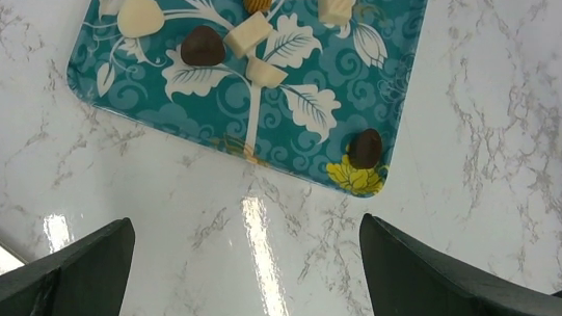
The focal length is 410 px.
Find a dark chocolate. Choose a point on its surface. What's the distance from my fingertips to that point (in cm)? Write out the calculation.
Where the fingertips would meet: pixel (244, 228), depth ≈ 14.9 cm
Dark chocolate: pixel (203, 48), depth ≈ 30.1 cm
Ahead = object depth - fingertip depth = 30.1 - 14.9 = 15.2 cm
Right of the fingertips ≈ -3.2 cm
Down from the fingertips ≈ -11.4 cm
Straight-line distance = sqrt(ahead^2 + right^2 + down^2) = sqrt(15.2^2 + (-3.2)^2 + (-11.4)^2) = 19.3 cm
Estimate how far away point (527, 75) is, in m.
0.424
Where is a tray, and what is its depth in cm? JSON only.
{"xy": [343, 87], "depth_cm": 35.6}
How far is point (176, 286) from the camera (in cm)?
30.8
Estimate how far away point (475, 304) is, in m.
0.072
